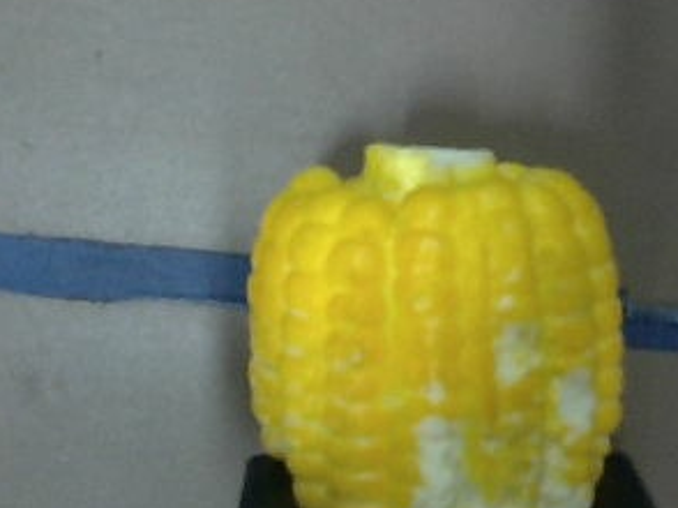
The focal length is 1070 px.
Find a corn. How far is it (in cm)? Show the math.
Position in the image: (441, 386)
Edges: (254, 414), (621, 414)
Span in the image = 621 - 254 = 367 px
True span ~ 4.6 cm
Distance = focal length * true span / span in the image = 1070 * 4.6 / 367 = 13.4 cm
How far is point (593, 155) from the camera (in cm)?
16.8
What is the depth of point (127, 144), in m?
0.172
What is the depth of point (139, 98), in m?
0.171
